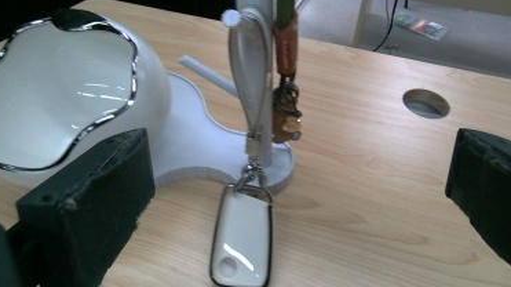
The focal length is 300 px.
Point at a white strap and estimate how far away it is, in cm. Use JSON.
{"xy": [249, 72], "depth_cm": 16.7}
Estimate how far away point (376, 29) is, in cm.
167.4
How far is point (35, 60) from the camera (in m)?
0.234
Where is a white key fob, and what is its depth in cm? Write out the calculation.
Location: (241, 242)
Edge pixels: (214, 234), (272, 238)
Size in the image = √((272 − 214)² + (238 − 234)²) = 58 px
Real size ≈ 3.9 cm
Depth = focal length × real size / size in the image = 300 × 3.9 / 58 = 20.2 cm
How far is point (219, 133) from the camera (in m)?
0.275
